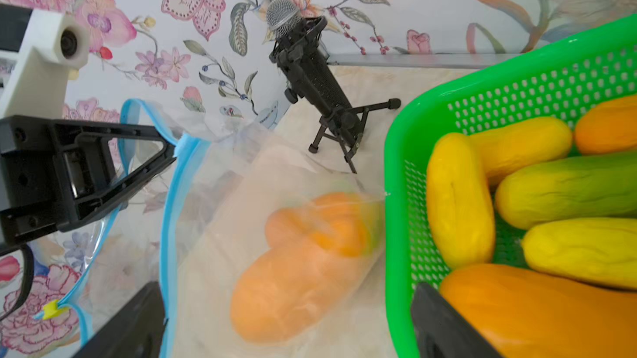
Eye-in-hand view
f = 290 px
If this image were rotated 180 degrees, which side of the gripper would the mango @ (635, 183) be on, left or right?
Left.

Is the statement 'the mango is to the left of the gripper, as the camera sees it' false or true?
False.

